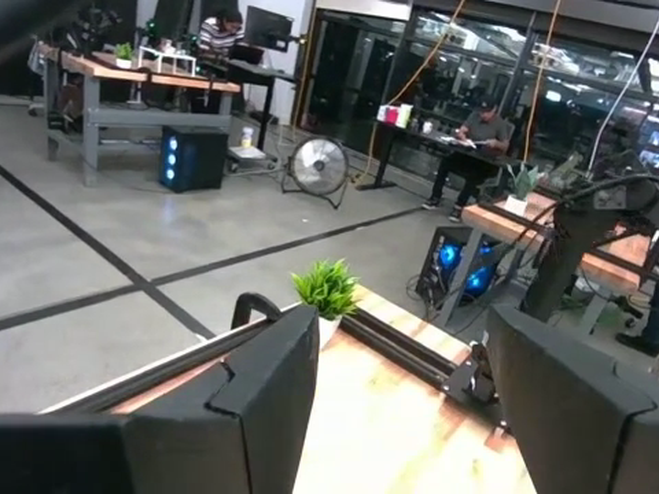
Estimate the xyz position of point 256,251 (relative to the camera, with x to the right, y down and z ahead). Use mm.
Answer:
(-553, 37, 3451)

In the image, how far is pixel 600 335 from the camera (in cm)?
324.1

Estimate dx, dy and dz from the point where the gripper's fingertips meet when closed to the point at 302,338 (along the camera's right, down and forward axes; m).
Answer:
(-0.024, -0.002, -0.021)

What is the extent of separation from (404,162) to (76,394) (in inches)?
185.44

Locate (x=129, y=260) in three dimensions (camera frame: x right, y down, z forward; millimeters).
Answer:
(-1259, 84, 2916)

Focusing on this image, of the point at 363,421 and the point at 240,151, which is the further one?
the point at 240,151

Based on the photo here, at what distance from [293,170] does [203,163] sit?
972 millimetres

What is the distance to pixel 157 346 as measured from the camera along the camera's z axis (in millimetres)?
2208

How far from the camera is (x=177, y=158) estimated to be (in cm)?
408.1

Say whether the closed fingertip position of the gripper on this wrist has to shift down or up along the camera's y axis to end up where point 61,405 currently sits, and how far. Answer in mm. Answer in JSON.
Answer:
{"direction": "down", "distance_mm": 187}

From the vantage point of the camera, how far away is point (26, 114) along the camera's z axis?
533.5 cm

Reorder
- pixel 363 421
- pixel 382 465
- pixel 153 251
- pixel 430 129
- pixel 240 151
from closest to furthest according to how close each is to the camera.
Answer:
pixel 382 465
pixel 363 421
pixel 153 251
pixel 430 129
pixel 240 151

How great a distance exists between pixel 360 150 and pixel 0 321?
4.424 meters

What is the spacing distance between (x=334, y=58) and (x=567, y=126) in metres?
2.998

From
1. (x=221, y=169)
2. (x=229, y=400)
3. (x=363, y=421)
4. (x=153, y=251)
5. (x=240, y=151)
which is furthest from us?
(x=240, y=151)

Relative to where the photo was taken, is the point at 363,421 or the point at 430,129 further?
the point at 430,129

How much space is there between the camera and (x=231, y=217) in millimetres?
3984

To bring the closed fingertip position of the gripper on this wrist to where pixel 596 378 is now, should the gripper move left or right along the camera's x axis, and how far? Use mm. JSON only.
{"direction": "right", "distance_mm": 22}

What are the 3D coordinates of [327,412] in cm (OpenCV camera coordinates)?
(-0.2, 26.5, 70.9)

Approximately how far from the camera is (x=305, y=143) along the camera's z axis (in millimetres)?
4786

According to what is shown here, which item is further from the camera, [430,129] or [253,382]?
[430,129]

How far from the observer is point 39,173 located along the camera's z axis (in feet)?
12.659

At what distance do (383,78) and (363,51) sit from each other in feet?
1.470

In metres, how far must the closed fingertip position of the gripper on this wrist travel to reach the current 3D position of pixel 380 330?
0.870

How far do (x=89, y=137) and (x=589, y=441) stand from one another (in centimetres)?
426.3

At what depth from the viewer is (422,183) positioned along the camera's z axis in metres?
5.737

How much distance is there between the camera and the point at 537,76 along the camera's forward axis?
176.68 inches
